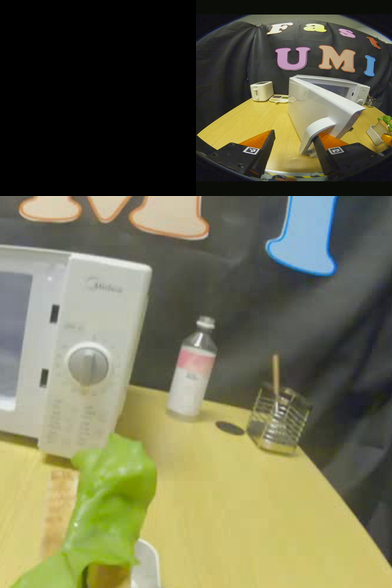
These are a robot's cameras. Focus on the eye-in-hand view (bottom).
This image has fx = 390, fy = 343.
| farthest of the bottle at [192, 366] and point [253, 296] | point [253, 296] |
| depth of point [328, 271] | 0.74 metres |
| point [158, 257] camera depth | 0.66 metres |
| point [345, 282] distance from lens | 0.75 metres |
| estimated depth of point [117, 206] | 0.61 metres |
